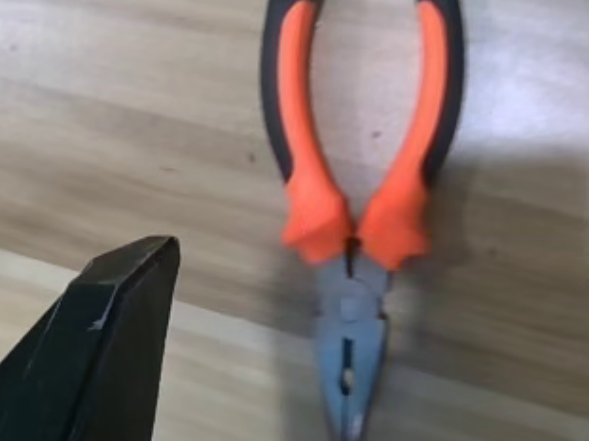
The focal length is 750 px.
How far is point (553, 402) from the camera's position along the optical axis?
0.725ft

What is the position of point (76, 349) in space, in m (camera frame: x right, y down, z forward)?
(-0.026, 0.015, 0.089)

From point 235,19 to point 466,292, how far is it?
0.11 meters

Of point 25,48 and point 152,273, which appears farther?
point 25,48

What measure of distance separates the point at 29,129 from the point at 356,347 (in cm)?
13.3

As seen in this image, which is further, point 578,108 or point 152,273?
point 578,108

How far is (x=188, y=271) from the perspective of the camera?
0.24 meters

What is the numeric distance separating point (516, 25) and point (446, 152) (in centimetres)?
4.4

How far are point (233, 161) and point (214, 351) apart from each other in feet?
0.20

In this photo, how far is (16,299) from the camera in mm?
260

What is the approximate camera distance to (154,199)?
9.73 inches

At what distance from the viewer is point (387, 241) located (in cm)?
21.5

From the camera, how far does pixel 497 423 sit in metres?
0.23

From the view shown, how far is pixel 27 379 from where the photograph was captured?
0.09m

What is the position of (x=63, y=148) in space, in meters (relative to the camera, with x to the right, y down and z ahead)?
(-0.077, -0.024, 0.254)

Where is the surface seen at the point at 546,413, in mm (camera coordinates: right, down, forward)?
(76, 59, 222)

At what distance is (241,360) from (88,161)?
3.29 inches

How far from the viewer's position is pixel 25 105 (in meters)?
0.26

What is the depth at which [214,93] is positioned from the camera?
0.24 m

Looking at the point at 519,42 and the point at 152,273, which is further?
the point at 519,42

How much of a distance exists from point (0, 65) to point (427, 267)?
15.9cm
